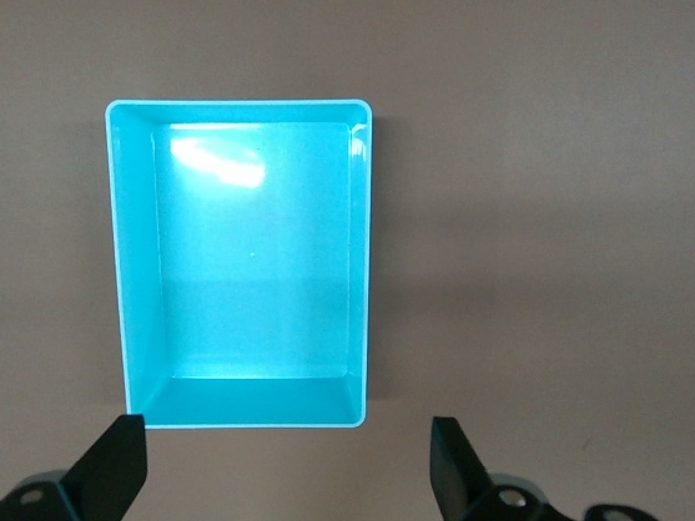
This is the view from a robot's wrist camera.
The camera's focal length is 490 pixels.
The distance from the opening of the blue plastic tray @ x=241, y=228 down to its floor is 0.10 m.
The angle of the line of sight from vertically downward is 11 deg.
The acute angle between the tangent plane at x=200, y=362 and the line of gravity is 89 deg.
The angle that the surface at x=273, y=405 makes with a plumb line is 3 deg.
